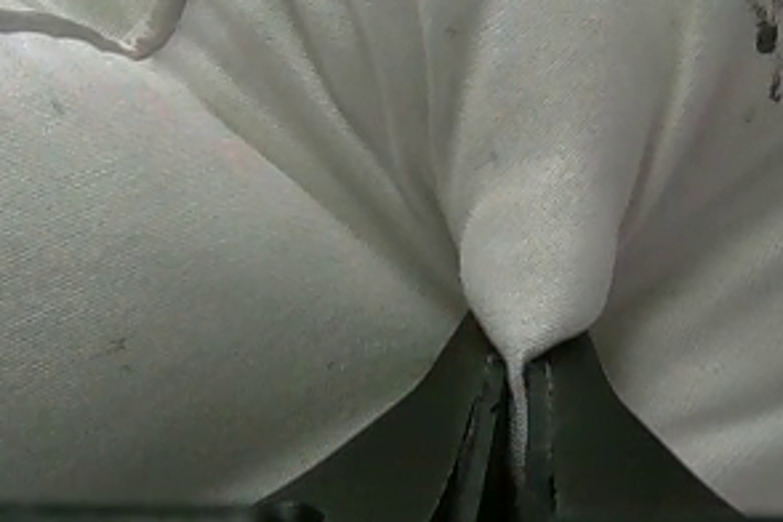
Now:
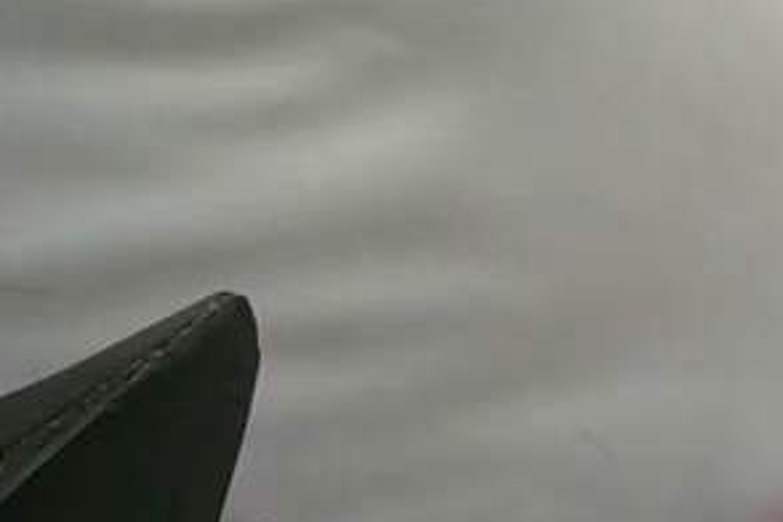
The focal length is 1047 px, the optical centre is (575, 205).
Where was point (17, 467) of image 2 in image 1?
on the gripper
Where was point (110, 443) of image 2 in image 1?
on the gripper
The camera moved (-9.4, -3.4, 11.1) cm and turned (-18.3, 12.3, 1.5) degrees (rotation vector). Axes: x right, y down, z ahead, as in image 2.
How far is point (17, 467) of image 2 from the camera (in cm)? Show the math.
Same point in image 1: it moves with the camera, so can't triangulate
Depth by eye ~ 8.7 cm
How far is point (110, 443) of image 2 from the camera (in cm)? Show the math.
Same point in image 1: it moves with the camera, so can't triangulate
Depth by eye ~ 10.3 cm
